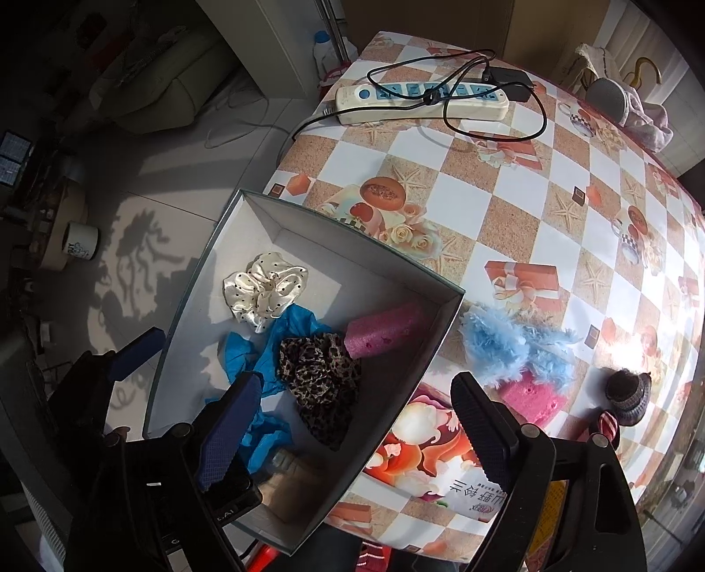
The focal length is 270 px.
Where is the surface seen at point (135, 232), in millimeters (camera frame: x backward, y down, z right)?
(-1094, -369, -1204)

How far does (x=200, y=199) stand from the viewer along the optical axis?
100.3 centimetres

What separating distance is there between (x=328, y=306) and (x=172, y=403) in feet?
0.697

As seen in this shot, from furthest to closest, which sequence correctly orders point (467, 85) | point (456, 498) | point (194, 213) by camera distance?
point (194, 213) > point (467, 85) > point (456, 498)

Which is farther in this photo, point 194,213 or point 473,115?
point 194,213

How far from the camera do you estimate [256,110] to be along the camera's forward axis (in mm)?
999

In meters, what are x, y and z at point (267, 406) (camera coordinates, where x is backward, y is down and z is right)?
(-0.281, 0.120, -0.100)

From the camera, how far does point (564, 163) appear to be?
0.807 ft

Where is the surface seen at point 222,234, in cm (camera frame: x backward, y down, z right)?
(-21.4, -5.8, -11.7)

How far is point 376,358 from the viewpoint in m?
0.267

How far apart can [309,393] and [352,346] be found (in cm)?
6.0

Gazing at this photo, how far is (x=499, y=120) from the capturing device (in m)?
0.267

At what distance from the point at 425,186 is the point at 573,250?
0.195 m

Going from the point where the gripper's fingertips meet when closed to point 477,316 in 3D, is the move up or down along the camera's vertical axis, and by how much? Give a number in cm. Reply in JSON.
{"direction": "up", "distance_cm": 2.3}

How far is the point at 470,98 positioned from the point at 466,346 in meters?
0.294

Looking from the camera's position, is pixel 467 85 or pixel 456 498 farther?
pixel 467 85

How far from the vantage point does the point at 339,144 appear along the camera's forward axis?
300mm

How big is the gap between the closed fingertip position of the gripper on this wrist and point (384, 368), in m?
0.141

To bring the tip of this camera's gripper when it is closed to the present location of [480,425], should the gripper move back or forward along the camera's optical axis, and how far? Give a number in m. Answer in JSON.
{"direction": "back", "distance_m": 0.046}

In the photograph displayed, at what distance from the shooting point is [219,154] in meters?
1.009

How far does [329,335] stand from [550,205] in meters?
0.292

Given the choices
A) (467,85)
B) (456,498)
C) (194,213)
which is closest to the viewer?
(456,498)

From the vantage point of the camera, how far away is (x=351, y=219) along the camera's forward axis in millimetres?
289

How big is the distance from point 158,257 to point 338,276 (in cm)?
119.3

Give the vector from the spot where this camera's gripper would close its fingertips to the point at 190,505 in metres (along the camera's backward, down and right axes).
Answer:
(0.085, 0.015, -0.043)

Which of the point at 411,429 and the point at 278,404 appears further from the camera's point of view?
the point at 278,404

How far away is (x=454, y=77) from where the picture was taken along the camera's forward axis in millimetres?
281
